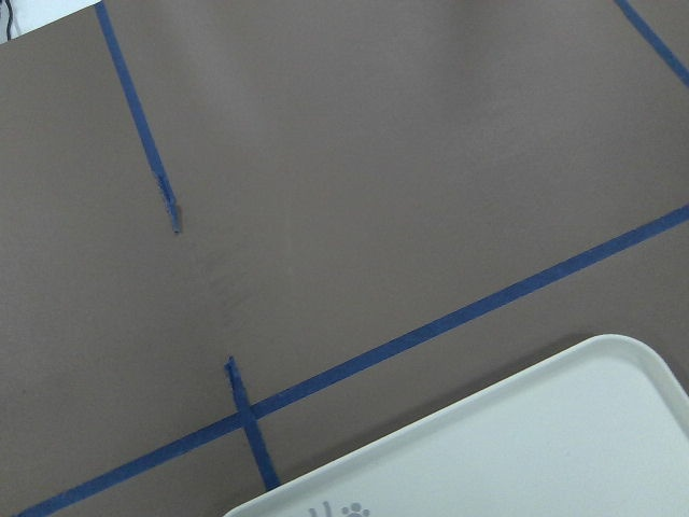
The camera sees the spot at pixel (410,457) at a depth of 315 mm.
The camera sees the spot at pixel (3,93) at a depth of 445 mm.
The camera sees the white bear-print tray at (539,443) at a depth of 310 mm.
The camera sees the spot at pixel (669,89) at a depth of 376 mm.
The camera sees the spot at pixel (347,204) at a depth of 376 mm.
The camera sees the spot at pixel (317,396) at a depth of 335 mm.
